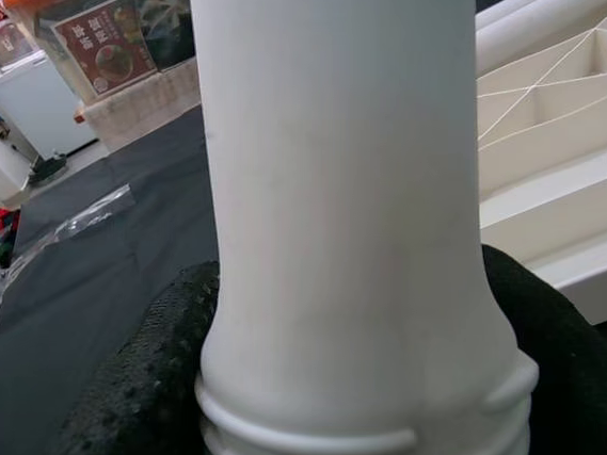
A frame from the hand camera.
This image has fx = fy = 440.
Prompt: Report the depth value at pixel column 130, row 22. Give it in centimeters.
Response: Somewhere near 112.9 cm.

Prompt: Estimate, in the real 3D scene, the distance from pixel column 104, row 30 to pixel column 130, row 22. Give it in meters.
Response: Around 0.068 m, point to point.

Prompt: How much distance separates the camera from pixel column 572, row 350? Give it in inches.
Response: I'd say 2.3 in.

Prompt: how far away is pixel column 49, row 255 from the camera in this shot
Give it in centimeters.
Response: It's about 49.3 cm away.

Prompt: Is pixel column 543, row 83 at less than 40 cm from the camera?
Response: Yes.

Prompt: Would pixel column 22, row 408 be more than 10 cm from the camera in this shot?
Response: Yes.

